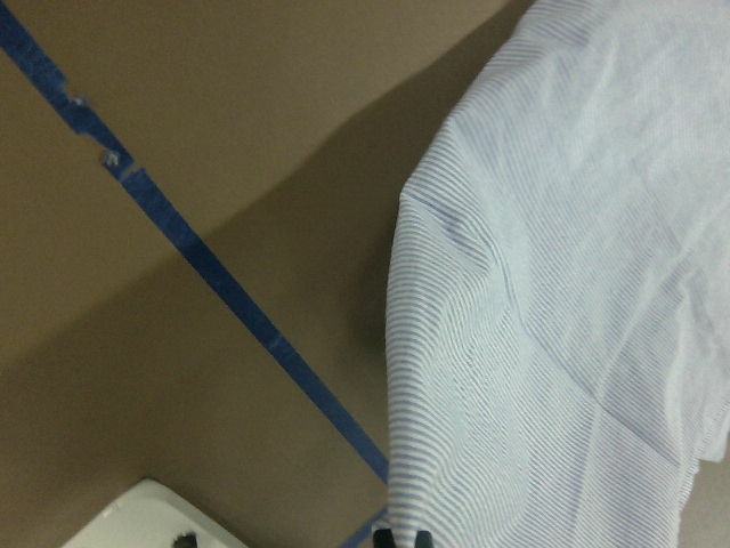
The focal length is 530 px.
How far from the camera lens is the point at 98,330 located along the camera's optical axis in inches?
8.24

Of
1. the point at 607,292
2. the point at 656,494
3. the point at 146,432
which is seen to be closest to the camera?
the point at 146,432

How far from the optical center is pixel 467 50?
23.9 centimetres

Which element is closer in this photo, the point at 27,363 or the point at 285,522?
the point at 27,363

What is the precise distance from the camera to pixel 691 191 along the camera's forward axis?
31.8 centimetres

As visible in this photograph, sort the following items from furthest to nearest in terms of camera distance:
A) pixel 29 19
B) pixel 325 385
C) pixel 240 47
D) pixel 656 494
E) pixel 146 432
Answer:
pixel 656 494 > pixel 325 385 > pixel 146 432 > pixel 240 47 > pixel 29 19

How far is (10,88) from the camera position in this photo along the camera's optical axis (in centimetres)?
17.7

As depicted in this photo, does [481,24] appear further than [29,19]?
Yes

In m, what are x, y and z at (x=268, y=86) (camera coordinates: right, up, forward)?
(-0.038, 0.076, 0.210)

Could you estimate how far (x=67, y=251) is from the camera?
198 mm

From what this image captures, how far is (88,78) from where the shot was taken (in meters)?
0.185

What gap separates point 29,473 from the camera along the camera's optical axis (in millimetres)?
214

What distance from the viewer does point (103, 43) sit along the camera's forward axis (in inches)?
7.25

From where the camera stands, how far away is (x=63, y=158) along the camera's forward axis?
189mm

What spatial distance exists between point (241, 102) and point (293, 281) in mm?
78

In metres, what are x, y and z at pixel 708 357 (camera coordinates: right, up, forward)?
(0.236, -0.056, 0.364)

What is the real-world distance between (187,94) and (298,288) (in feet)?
0.300

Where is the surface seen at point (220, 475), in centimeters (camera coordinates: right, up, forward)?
(-6.8, -9.4, 25.0)

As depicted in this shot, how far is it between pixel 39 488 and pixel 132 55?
17.6cm

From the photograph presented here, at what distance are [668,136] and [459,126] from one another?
5.54 inches

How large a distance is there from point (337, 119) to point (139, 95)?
0.253ft

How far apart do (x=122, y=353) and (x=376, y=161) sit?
5.29 inches

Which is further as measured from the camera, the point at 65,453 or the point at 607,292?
the point at 607,292
